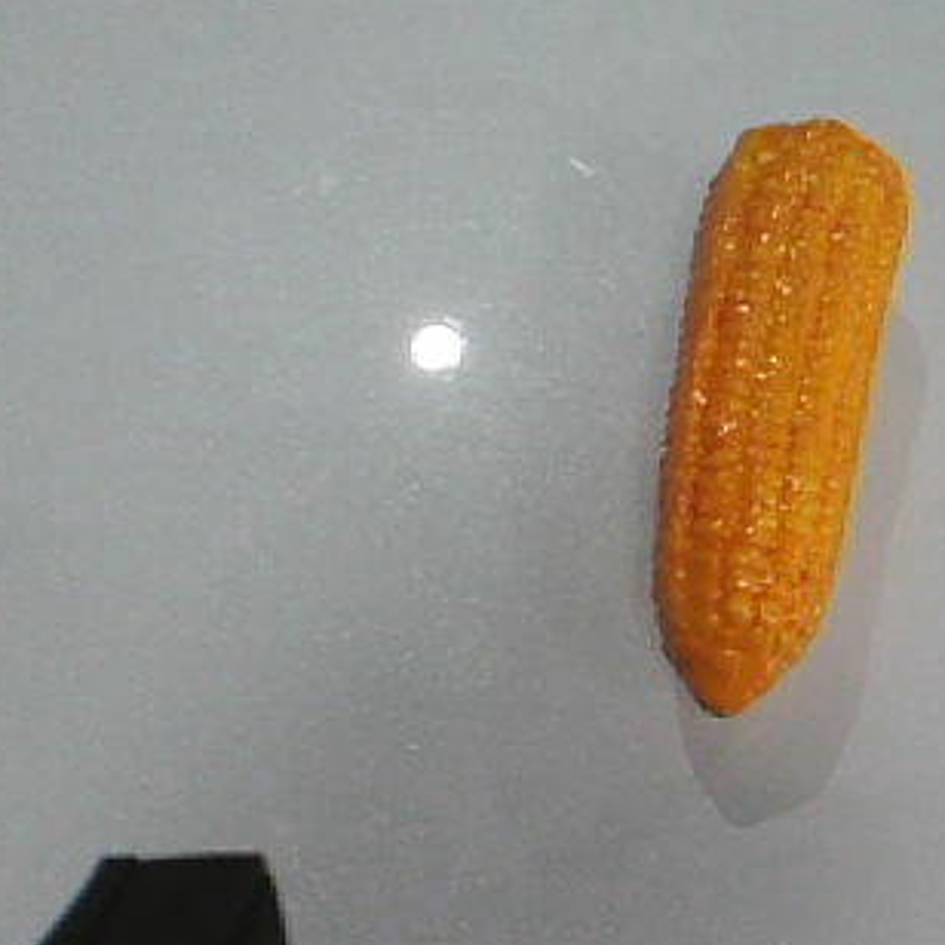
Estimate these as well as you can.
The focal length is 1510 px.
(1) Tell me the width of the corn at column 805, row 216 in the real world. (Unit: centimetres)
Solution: That'd be about 4.0 centimetres.
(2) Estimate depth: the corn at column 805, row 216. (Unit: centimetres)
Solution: It's roughly 32.7 centimetres from the lens.
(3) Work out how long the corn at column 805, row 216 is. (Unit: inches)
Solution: Best guess, 5.3 inches.
